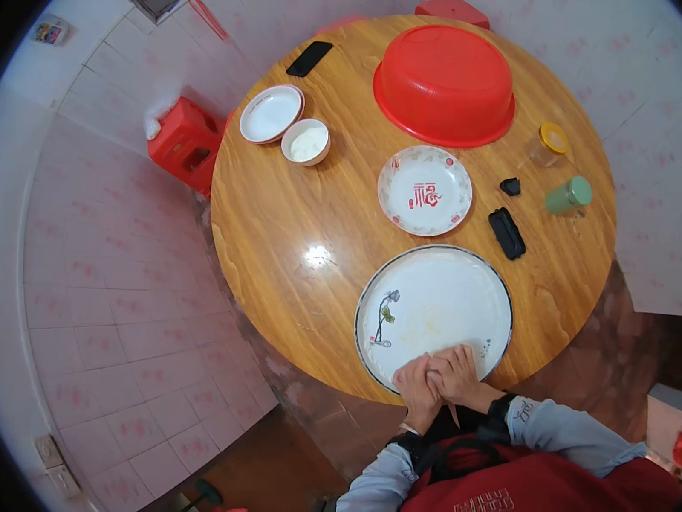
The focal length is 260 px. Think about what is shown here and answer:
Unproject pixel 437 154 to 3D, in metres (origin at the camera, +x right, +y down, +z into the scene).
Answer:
(0.215, -0.230, 0.534)

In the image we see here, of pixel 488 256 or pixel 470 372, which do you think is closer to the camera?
pixel 470 372

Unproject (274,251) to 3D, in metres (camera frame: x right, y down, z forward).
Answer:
(-0.162, -0.012, 0.626)

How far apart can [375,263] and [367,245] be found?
0.044 meters

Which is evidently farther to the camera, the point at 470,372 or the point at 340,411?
the point at 340,411

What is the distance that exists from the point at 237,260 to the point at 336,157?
0.361 m

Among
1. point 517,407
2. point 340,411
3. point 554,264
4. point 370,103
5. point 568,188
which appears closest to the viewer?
point 517,407

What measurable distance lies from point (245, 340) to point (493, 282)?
1347 millimetres

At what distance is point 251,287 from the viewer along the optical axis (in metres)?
0.639

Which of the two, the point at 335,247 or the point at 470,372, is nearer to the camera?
the point at 470,372

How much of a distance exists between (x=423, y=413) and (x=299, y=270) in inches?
16.07

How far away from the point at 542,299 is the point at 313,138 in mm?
674

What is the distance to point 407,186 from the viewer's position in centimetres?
55.9

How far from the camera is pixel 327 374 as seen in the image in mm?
581

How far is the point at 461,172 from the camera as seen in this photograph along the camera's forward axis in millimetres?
512

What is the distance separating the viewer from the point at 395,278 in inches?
21.30

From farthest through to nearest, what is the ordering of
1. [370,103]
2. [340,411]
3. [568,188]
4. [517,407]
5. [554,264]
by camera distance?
[340,411]
[370,103]
[554,264]
[568,188]
[517,407]

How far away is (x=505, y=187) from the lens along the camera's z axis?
1.643 feet

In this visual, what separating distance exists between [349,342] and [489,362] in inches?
12.85

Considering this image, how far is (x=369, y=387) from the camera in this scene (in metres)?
0.554

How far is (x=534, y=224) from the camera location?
19.59 inches

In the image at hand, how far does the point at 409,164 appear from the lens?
0.557m

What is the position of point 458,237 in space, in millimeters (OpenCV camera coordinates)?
(257, -40, 534)
